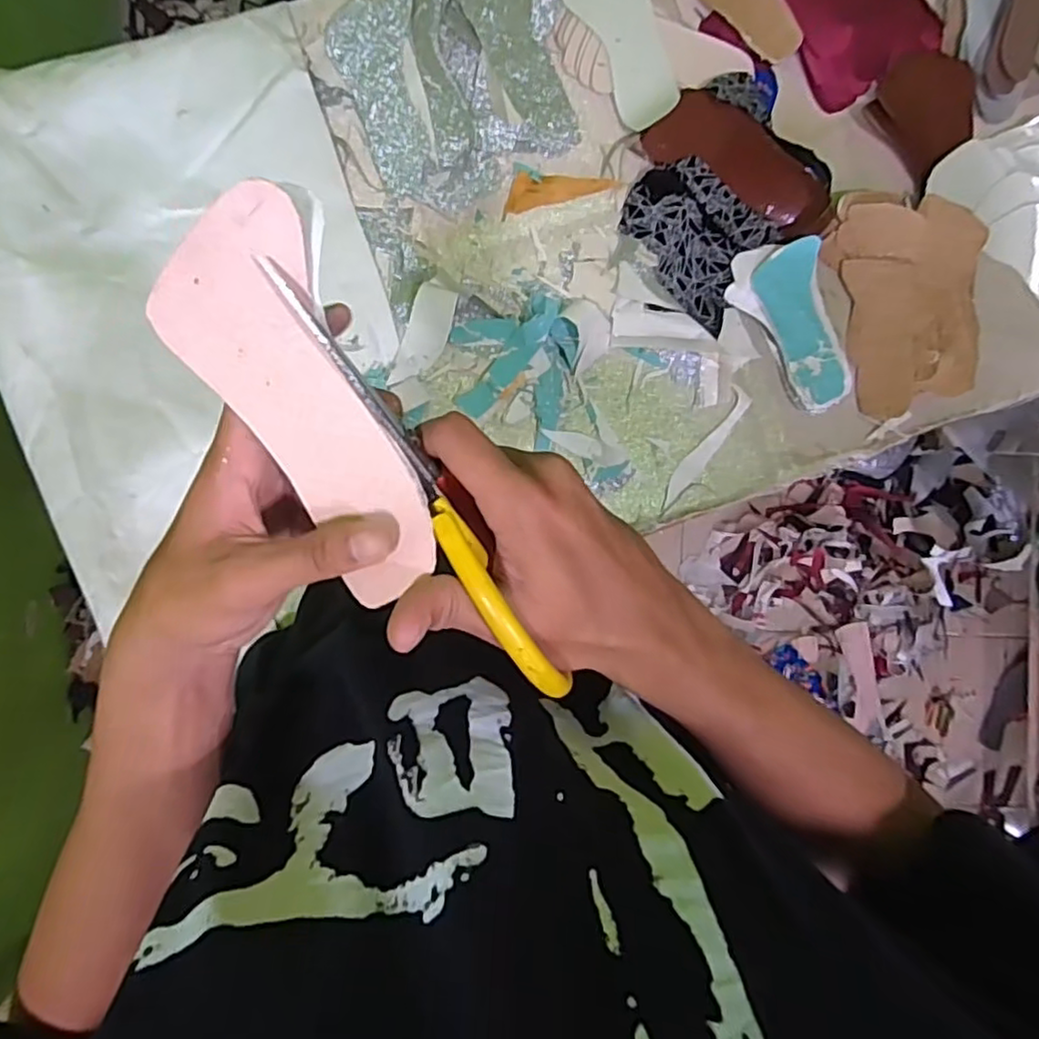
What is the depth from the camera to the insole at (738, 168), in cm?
65.9
